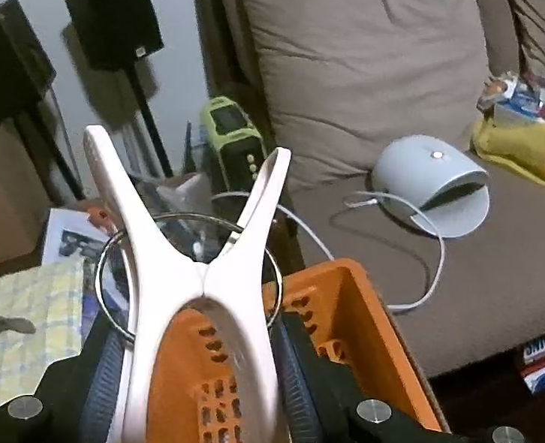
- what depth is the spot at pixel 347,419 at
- It's 8.0 cm away.
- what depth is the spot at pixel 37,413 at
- It's 6.9 cm away.
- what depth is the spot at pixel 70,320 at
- It's 42.9 cm away.
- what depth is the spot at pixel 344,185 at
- It's 85.9 cm away.
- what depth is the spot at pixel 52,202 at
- It's 110.3 cm away.
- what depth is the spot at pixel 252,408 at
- It's 10.6 cm away.
